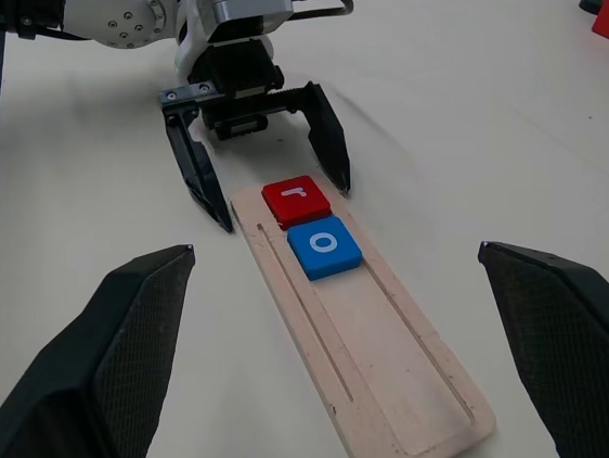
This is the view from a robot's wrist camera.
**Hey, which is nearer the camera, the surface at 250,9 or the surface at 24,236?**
The surface at 250,9

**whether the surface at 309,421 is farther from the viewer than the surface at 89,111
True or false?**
False

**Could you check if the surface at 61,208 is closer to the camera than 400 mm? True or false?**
True

